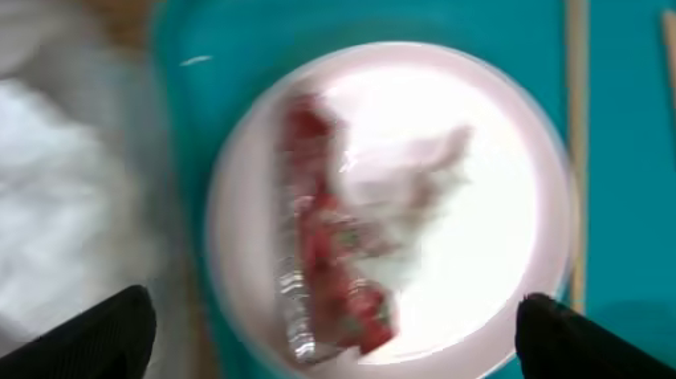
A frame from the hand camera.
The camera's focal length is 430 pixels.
> Turn this photo 90° to the right: does the white tissue wad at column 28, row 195 end up below or above the red wrapper?
above
> Trimming the picture from its left side, which would disappear sooner: the white tissue wad or the red wrapper?
the white tissue wad
